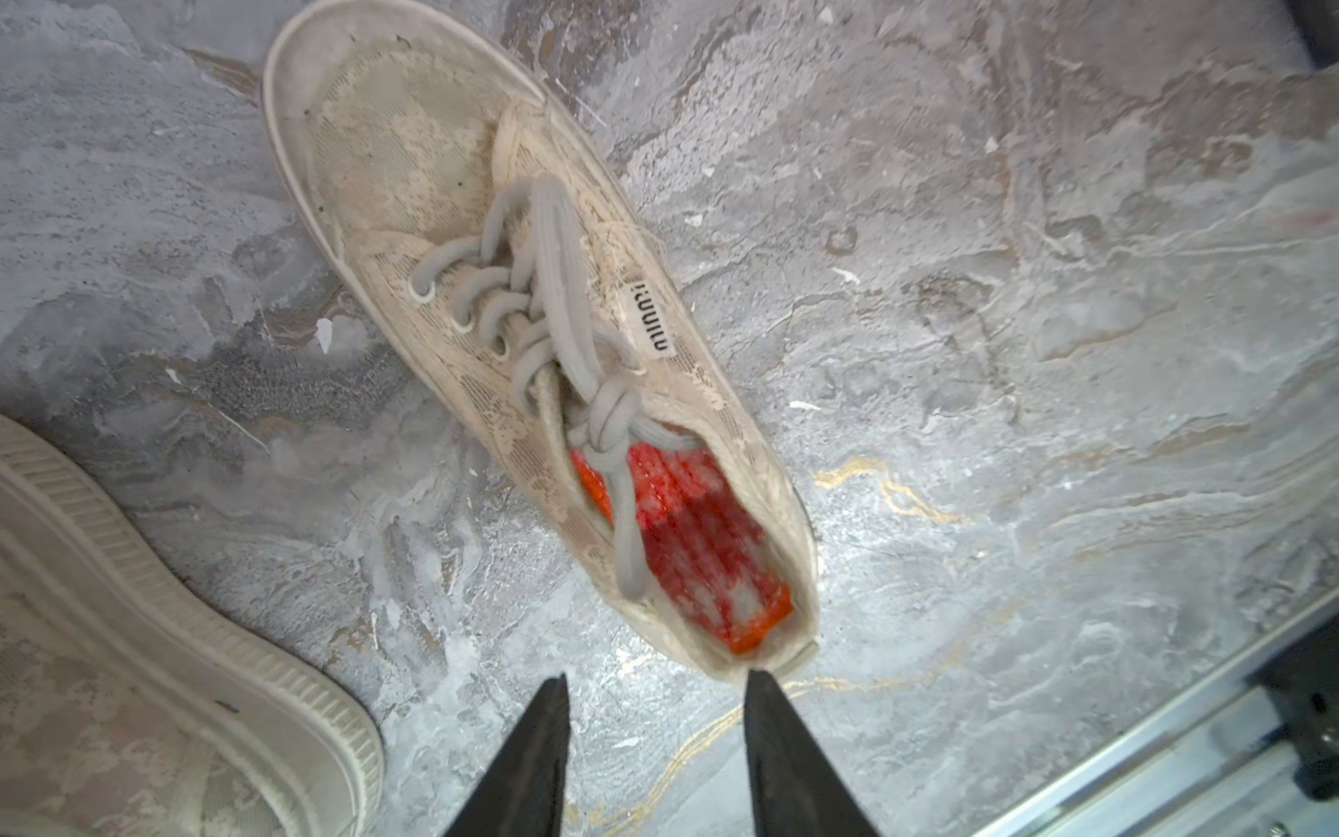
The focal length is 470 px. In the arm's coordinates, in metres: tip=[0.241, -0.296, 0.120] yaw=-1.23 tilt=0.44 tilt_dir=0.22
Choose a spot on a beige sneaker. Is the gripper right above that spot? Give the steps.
Beige sneaker: at (365, 88)
Spot straight below the gripper: (643, 545)
Error right in the image ≈ -0.084 m
Error up in the image ≈ 0.144 m
Image right, in the arm's axes = (cos(yaw), sin(yaw)) = (cos(-1.23), sin(-1.23)) = (0.334, -0.942)
Image up, in the arm's axes = (-sin(yaw), cos(yaw)) = (0.942, 0.334)
Move = error right · image right + error up · image up = -0.084 · (0.334, -0.942) + 0.144 · (0.942, 0.334) = (0.108, 0.127) m
New position = tip + move = (0.241, -0.296) + (0.108, 0.127) = (0.349, -0.169) m
Length of the move = √(0.108² + 0.127²) = 0.167 m
Lined up (within 0.02 m)? 0.167 ≥ 0.02, so no
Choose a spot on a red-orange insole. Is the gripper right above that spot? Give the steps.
Red-orange insole: at (704, 538)
Spot straight below the gripper: (643, 545)
Error right in the image ≈ 0.016 m
Error up in the image ≈ 0.020 m
Image right, in the arm's axes = (cos(yaw), sin(yaw)) = (cos(-1.23), sin(-1.23)) = (0.334, -0.942)
Image up, in the arm's axes = (-sin(yaw), cos(yaw)) = (0.942, 0.334)
Move = error right · image right + error up · image up = 0.016 · (0.334, -0.942) + 0.020 · (0.942, 0.334) = (0.024, -0.008) m
New position = tip + move = (0.241, -0.296) + (0.024, -0.008) = (0.265, -0.304) m
Length of the move = √(0.024² + (-0.008)²) = 0.025 m
Lined up (within 0.02 m)? 0.025 ≥ 0.02, so no
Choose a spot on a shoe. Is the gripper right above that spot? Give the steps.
Shoe: at (169, 727)
Spot straight below the gripper: (643, 545)
Error right in the image ≈ -0.155 m
Error up in the image ≈ -0.042 m
Image right, in the arm's axes = (cos(yaw), sin(yaw)) = (cos(-1.23), sin(-1.23)) = (0.334, -0.942)
Image up, in the arm's axes = (-sin(yaw), cos(yaw)) = (0.942, 0.334)
Move = error right · image right + error up · image up = -0.155 · (0.334, -0.942) + (-0.042) · (0.942, 0.334) = (-0.091, 0.132) m
New position = tip + move = (0.241, -0.296) + (-0.091, 0.132) = (0.150, -0.164) m
Length of the move = √((-0.091)² + 0.132²) = 0.160 m
Lined up (within 0.02 m)? 0.160 ≥ 0.02, so no
